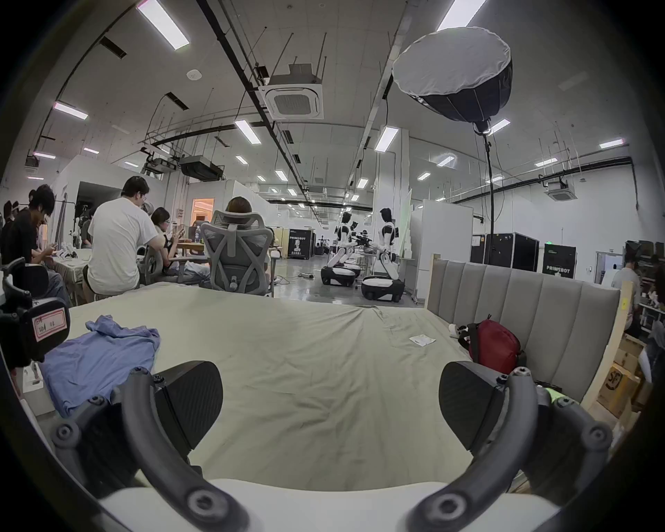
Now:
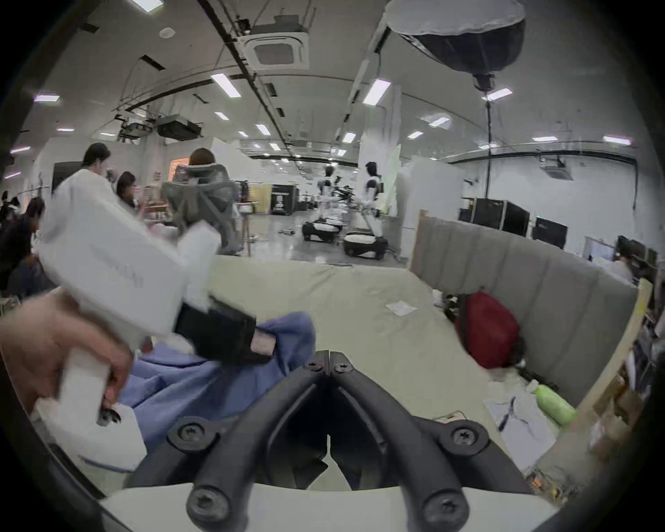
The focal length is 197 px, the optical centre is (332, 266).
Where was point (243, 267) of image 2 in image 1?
[279, 307]
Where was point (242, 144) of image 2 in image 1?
[261, 189]
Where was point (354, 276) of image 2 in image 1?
[378, 316]
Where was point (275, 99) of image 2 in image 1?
[292, 146]
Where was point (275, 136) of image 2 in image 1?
[292, 182]
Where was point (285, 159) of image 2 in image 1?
[301, 204]
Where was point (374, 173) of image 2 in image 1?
[389, 218]
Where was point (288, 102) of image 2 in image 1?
[304, 148]
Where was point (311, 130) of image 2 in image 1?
[326, 176]
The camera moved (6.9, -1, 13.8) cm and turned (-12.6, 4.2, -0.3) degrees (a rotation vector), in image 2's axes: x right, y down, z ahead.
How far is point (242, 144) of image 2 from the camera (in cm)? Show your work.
Same point in image 1: (261, 189)
Lens distortion: too large to triangulate
Depth ≈ 642.6 cm
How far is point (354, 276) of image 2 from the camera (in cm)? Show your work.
Same point in image 1: (378, 316)
Lens distortion: small
Without the rotation = (378, 316) rotated by (12.6, -4.2, 0.3) degrees = (362, 271)
Disparity in x = 362 - 354 = 8 px, too small to triangulate
Depth ≈ 95.8 cm
